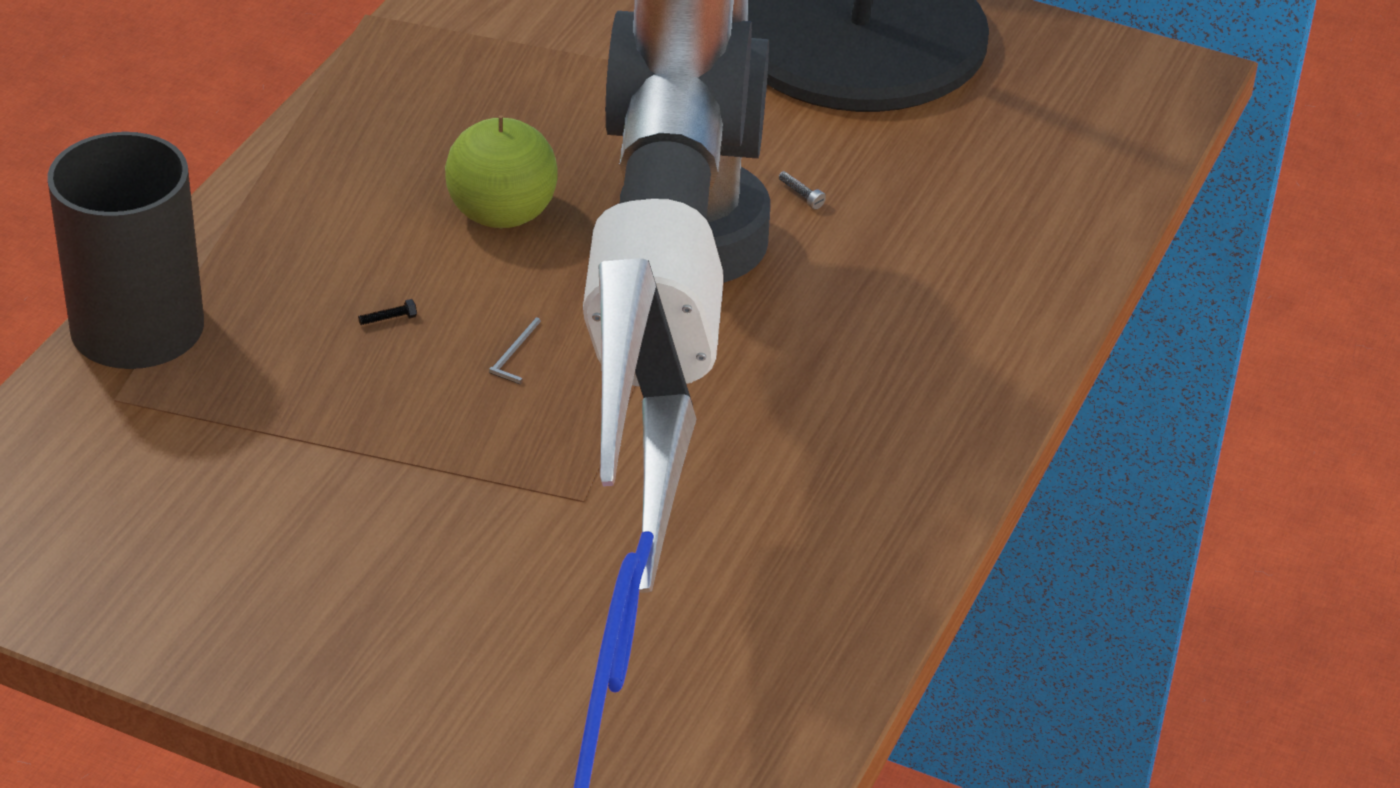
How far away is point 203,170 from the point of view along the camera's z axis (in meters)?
3.120

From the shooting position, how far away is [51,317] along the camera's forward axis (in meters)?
2.925

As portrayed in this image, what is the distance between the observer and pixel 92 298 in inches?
59.62

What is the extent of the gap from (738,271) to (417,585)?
0.296 metres

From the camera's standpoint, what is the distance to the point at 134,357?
5.048 feet

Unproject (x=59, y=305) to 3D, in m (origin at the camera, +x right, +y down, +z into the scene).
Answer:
(-0.664, -0.092, 2.940)

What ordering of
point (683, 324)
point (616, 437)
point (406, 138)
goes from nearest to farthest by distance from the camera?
point (616, 437), point (683, 324), point (406, 138)

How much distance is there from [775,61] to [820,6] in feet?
0.226

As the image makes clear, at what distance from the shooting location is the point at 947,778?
2494 mm

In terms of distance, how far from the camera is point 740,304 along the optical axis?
1604 mm

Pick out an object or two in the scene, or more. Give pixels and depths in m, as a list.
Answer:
- hex key [510, 352]: 1.560 m
- mug [127, 253]: 1.491 m

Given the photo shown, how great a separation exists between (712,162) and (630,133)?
0.147ft

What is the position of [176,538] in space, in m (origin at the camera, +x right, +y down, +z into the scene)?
(-0.268, 0.074, 1.449)

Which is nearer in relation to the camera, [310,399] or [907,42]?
[310,399]

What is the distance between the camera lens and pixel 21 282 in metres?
2.966

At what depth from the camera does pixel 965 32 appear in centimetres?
178.4

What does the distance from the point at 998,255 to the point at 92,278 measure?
1.692 feet

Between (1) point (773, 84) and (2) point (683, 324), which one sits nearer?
(2) point (683, 324)
